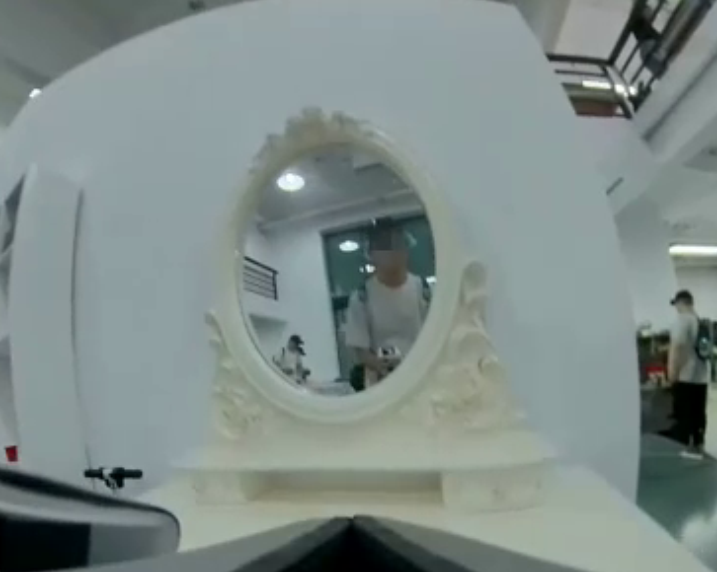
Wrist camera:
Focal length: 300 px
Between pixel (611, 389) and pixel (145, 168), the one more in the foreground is pixel (611, 389).
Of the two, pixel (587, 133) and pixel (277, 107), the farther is pixel (277, 107).
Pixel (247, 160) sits 73.5 centimetres from the camera.
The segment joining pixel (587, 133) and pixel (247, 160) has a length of 81.8 centimetres.
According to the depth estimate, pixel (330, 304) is 66.9 centimetres from the camera.
